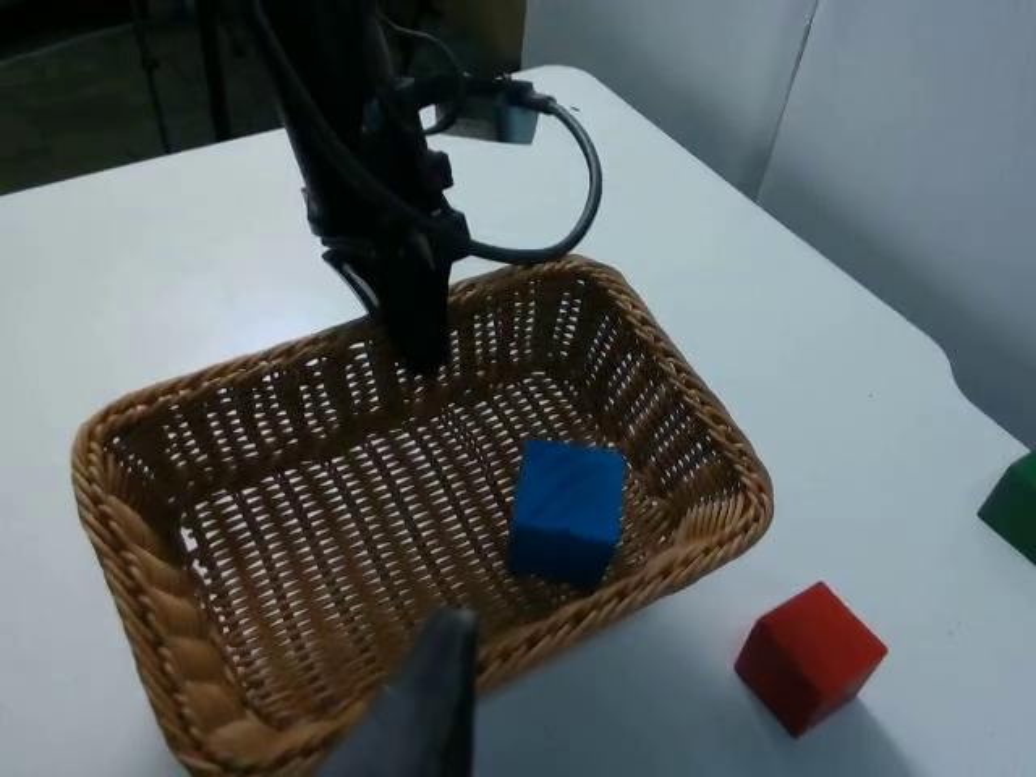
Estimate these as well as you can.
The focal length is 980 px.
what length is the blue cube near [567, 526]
71 mm

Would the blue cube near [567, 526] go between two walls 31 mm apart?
no

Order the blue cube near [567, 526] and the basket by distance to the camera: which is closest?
the blue cube

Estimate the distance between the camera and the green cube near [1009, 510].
625 mm

